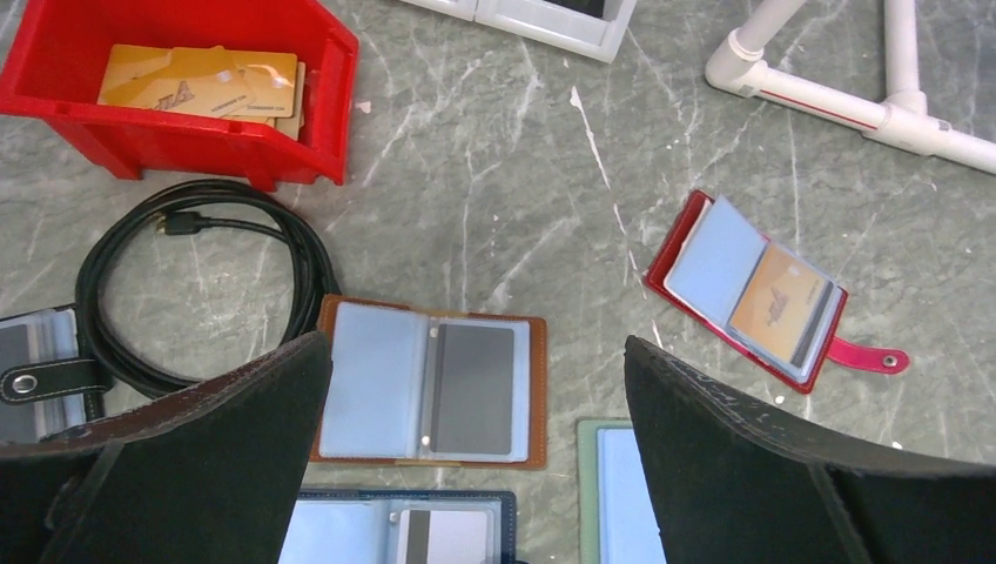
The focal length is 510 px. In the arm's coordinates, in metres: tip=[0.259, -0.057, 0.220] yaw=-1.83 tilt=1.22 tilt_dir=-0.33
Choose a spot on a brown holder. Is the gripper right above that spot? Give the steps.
Brown holder: at (429, 394)
Where the gripper would land: (431, 407)
Error right in the picture ≈ -0.002 m
Error up in the picture ≈ 0.008 m
Picture right, in the arm's axes = (cos(yaw), sin(yaw)) = (cos(-1.83), sin(-1.83)) = (-0.256, -0.967)
Picture up, in the arm's axes = (-sin(yaw), cos(yaw)) = (0.967, -0.256)
Move = error right · picture right + error up · picture up = -0.002 · (-0.256, -0.967) + 0.008 · (0.967, -0.256) = (0.008, 0.000) m
Goal = tip + move = (0.259, -0.057) + (0.008, 0.000) = (0.267, -0.057) m
Distance to move = √(0.008² + 0.000²) = 0.008 m
Lined up (within 0.02 m)? 0.008 < 0.02, so yes
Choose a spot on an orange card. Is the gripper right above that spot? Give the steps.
Orange card: at (781, 306)
Where the gripper would land: (431, 407)
Error right in the picture ≈ 0.272 m
Error up in the picture ≈ 0.085 m
Picture right, in the arm's axes = (cos(yaw), sin(yaw)) = (cos(-1.83), sin(-1.83)) = (-0.256, -0.967)
Picture up, in the arm's axes = (-sin(yaw), cos(yaw)) = (0.967, -0.256)
Move = error right · picture right + error up · picture up = 0.272 · (-0.256, -0.967) + 0.085 · (0.967, -0.256) = (0.013, -0.285) m
Goal = tip + move = (0.259, -0.057) + (0.013, -0.285) = (0.272, -0.342) m
Distance to move = √(0.013² + (-0.285)²) = 0.285 m
Lined up (within 0.02 m)? 0.285 ≥ 0.02, so no
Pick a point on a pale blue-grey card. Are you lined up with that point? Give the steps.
Pale blue-grey card: at (714, 247)
Where the gripper would land: (431, 407)
Error right in the picture ≈ 0.218 m
Error up in the picture ≈ 0.130 m
Picture right, in the arm's axes = (cos(yaw), sin(yaw)) = (cos(-1.83), sin(-1.83)) = (-0.256, -0.967)
Picture up, in the arm's axes = (-sin(yaw), cos(yaw)) = (0.967, -0.256)
Move = error right · picture right + error up · picture up = 0.218 · (-0.256, -0.967) + 0.130 · (0.967, -0.256) = (0.070, -0.244) m
Goal = tip + move = (0.259, -0.057) + (0.070, -0.244) = (0.329, -0.301) m
Distance to move = √(0.070² + (-0.244)²) = 0.254 m
Lined up (within 0.02 m)? 0.254 ≥ 0.02, so no
